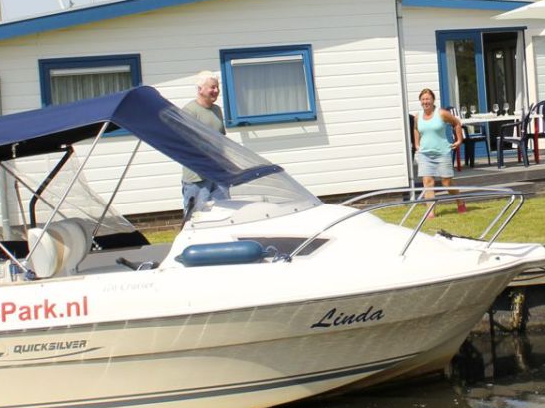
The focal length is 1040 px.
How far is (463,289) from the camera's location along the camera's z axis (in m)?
7.65

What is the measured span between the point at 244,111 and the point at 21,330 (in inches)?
297

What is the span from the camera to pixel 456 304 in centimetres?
776

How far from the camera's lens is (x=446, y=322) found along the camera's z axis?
7.90 meters

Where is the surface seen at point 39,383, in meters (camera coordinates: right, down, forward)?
(-1.64, 1.27, 7.74)

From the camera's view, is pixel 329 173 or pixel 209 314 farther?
pixel 329 173

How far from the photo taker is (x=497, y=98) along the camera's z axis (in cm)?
1897

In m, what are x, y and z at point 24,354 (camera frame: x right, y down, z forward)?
(-1.72, 1.05, 7.60)

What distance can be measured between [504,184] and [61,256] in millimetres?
8482

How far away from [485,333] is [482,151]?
950cm

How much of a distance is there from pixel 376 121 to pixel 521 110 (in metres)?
4.96

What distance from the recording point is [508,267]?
766cm

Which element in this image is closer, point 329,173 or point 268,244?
point 268,244

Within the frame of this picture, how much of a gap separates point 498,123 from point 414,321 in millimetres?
11303

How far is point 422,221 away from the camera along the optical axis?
7326mm

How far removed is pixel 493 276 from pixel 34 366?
11.0 feet

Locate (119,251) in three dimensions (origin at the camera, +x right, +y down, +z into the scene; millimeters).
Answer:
(-1323, 412, 9339)

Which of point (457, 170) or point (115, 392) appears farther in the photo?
point (457, 170)

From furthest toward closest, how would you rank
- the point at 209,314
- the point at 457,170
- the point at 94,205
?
1. the point at 457,170
2. the point at 94,205
3. the point at 209,314

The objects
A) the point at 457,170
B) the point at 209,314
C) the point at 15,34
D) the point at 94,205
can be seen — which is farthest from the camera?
the point at 457,170

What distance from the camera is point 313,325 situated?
7.49m

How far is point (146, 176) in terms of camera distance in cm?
1452

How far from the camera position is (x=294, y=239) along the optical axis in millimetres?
7836
